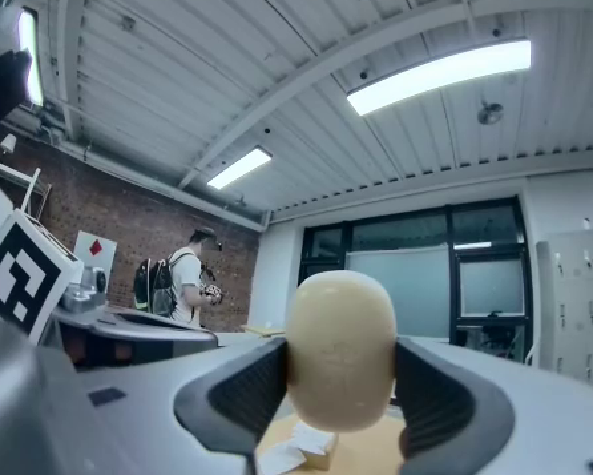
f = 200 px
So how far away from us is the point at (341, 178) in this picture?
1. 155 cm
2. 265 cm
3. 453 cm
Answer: 2. 265 cm
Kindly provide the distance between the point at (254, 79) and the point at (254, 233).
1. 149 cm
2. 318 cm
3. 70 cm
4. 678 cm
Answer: 2. 318 cm
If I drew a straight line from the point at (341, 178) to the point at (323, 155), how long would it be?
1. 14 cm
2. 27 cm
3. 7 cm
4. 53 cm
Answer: 4. 53 cm
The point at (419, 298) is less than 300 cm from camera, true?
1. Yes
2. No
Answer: 1. Yes
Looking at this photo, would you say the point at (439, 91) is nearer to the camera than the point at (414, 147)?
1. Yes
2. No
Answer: 1. Yes
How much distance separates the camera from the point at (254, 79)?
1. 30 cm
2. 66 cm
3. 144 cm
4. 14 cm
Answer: 3. 144 cm
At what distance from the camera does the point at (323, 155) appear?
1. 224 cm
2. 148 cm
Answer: 1. 224 cm
